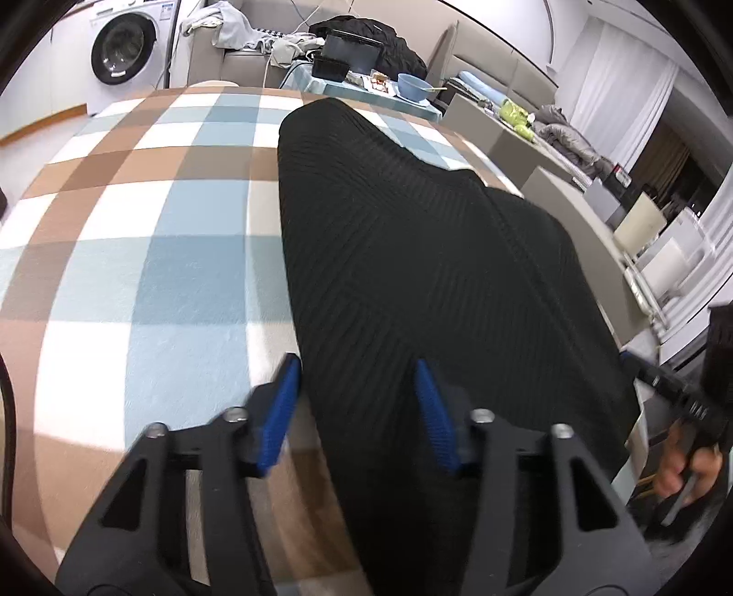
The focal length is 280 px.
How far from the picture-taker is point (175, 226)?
154 millimetres

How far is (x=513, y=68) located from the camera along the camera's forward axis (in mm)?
2107

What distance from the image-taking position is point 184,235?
0.15 metres

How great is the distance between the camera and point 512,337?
0.548 ft

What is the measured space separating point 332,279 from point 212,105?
1.078ft

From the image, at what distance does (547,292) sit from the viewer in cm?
20.3

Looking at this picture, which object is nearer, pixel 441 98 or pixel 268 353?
pixel 268 353

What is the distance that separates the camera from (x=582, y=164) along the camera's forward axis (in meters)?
1.63

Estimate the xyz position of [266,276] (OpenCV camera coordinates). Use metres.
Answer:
(-0.052, -0.006, 0.157)

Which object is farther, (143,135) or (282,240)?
(143,135)

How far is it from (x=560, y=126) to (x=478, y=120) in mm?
1842

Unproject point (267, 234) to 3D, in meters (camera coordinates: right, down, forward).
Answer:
(-0.059, -0.034, 0.176)

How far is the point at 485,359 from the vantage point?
0.15 m

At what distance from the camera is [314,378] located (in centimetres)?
11.4

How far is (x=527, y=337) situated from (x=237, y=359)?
18.3 centimetres

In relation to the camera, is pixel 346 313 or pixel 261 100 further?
pixel 261 100

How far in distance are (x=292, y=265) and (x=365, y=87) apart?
1.05 metres
